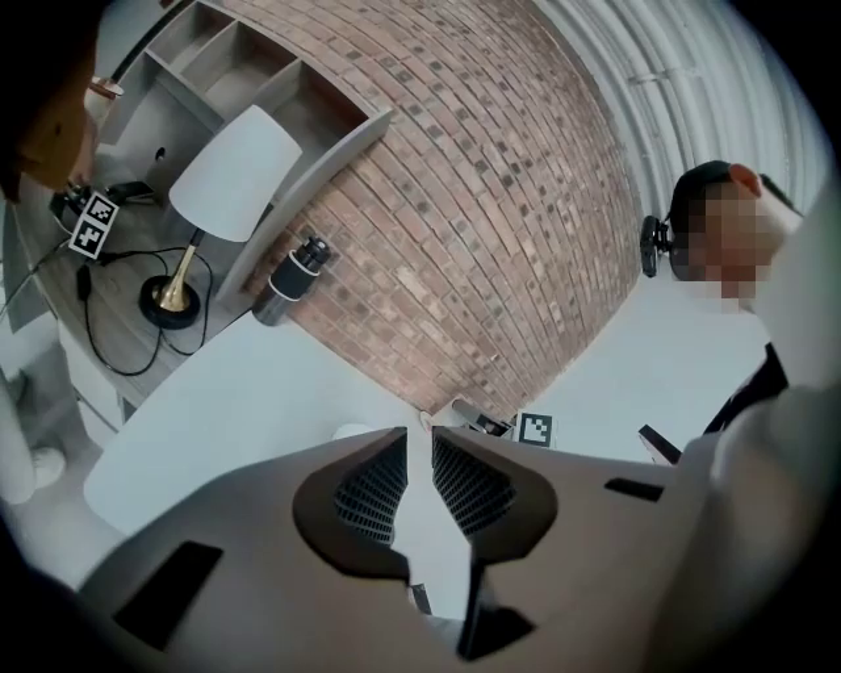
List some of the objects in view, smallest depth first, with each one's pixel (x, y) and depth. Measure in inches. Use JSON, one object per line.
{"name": "black and gray bottle", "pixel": [295, 275], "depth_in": 15.8}
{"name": "black cap", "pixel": [314, 253], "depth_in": 15.9}

